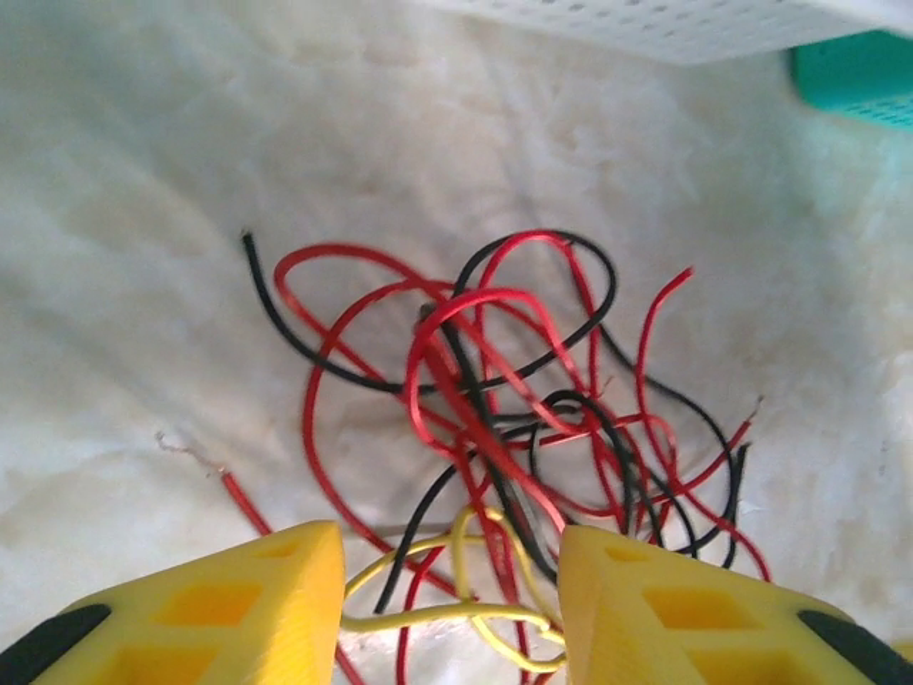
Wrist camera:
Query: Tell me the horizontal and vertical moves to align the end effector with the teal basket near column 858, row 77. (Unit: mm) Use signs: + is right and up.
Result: 181, 71
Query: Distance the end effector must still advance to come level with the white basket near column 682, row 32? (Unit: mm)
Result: 153
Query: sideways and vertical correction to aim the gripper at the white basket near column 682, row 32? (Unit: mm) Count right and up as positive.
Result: 80, 86
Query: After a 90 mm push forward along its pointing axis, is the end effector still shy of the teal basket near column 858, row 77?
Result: yes
